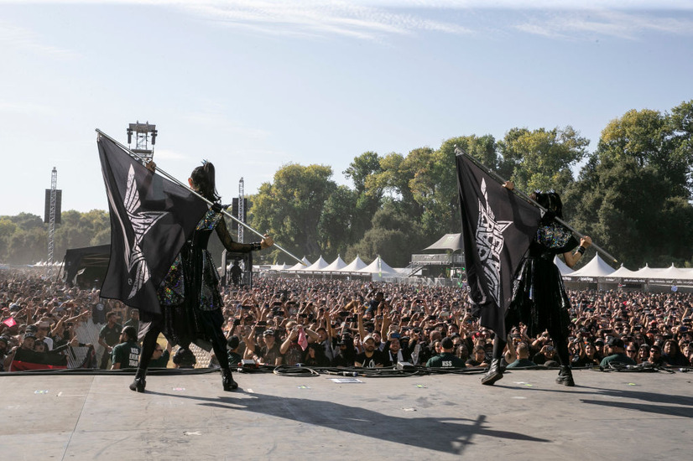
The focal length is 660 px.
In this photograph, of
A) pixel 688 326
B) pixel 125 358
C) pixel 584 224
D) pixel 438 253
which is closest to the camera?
pixel 125 358

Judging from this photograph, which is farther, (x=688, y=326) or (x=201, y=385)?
(x=688, y=326)

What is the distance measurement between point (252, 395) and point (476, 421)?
1642 millimetres

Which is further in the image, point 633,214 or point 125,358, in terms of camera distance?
point 633,214

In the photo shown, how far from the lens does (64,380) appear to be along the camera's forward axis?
16.3 ft

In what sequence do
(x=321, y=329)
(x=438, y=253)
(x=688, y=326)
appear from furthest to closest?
(x=438, y=253) > (x=688, y=326) > (x=321, y=329)

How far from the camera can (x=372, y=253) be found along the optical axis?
76062 mm

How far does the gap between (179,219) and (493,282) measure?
260 centimetres

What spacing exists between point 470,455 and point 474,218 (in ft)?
9.47

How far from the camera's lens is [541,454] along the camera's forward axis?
126 inches

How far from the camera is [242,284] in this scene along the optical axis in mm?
31844

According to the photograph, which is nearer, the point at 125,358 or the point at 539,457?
the point at 539,457

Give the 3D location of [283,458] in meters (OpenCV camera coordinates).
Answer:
(-0.29, 1.05, 3.06)

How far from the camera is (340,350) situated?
29.5 feet

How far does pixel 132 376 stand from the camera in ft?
17.7

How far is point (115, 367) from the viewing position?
715cm

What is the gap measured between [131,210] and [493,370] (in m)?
3.14

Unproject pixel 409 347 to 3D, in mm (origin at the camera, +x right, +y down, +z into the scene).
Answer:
(931, 1744, 9898)

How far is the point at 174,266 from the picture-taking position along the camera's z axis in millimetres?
5008

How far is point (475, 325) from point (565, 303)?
809 centimetres

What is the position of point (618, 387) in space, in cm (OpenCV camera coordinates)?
(218, 126, 533)

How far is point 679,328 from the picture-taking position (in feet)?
39.7

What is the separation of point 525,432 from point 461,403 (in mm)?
855
